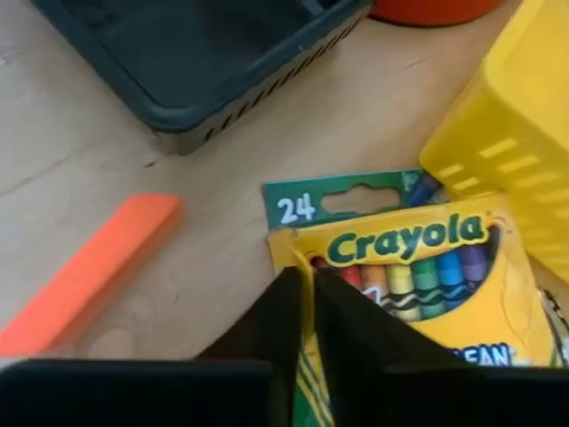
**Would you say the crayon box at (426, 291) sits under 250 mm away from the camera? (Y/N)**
Y

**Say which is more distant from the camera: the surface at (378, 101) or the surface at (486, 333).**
the surface at (378, 101)

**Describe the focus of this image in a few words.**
soft and slightly blurry

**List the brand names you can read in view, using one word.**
Crayola

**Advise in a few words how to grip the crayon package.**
gently, without crushing the cardboard

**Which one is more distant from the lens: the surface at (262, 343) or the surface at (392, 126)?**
the surface at (392, 126)

